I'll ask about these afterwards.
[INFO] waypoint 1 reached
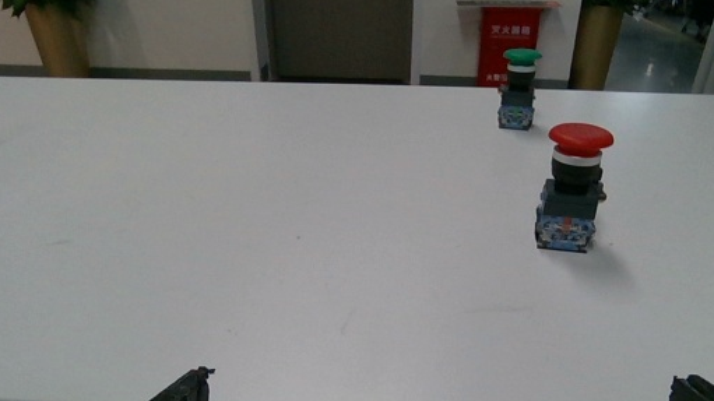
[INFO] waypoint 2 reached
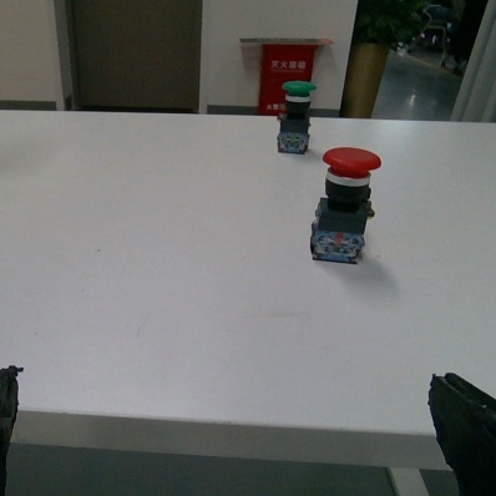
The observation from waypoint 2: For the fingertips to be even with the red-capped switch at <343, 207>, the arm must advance 10 inches.
